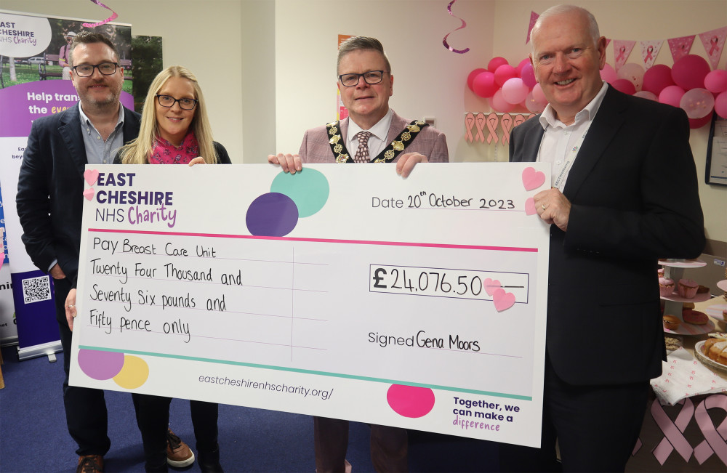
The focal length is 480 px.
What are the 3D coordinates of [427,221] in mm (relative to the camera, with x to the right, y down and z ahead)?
(178, -40, 1319)

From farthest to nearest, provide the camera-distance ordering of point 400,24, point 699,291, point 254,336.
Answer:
point 400,24 → point 699,291 → point 254,336

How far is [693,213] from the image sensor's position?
3.93 feet

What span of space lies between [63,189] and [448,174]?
1.61 metres

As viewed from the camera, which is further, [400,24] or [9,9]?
[400,24]

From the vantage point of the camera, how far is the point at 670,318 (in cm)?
208

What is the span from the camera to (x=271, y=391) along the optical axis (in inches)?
55.9

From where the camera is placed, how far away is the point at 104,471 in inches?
89.8

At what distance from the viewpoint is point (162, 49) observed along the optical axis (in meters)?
4.33

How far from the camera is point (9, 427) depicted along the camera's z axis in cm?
262

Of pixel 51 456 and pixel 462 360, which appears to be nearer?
pixel 462 360

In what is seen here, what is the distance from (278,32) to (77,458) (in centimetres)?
327

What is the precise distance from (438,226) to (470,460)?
5.22 ft

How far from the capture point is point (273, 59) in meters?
3.96

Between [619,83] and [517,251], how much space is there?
2.97 metres

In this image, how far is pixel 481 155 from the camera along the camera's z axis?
16.5ft

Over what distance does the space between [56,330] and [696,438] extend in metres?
4.00

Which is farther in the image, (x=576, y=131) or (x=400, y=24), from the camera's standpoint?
(x=400, y=24)

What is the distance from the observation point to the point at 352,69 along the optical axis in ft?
5.34

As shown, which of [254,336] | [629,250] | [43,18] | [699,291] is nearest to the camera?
[629,250]

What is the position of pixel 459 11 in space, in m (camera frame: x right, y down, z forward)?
(0.94, -2.22, 4.70)

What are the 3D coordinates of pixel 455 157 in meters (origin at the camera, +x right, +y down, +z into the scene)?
(0.97, -0.83, 5.02)

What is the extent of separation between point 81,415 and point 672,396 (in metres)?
2.41
